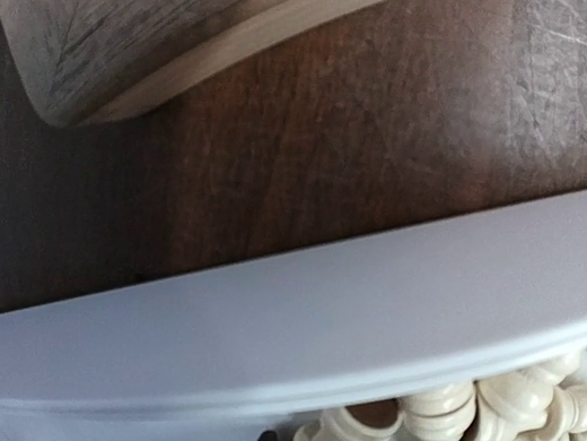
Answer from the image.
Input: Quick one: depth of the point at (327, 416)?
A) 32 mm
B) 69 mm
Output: B
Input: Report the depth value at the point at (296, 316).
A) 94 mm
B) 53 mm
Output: B
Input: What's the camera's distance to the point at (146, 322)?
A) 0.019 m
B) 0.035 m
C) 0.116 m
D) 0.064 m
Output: D
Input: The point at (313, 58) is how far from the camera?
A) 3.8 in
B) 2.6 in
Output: B
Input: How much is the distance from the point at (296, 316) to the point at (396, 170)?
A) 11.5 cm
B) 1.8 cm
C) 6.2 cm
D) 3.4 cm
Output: D
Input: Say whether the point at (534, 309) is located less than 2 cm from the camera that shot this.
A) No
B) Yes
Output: A
